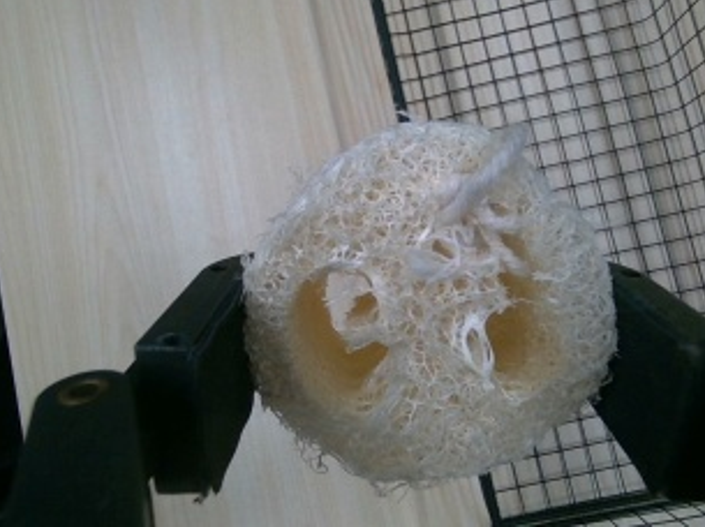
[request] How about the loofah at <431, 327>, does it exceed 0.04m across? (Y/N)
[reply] Y
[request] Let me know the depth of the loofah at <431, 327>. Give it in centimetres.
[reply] 6.9cm
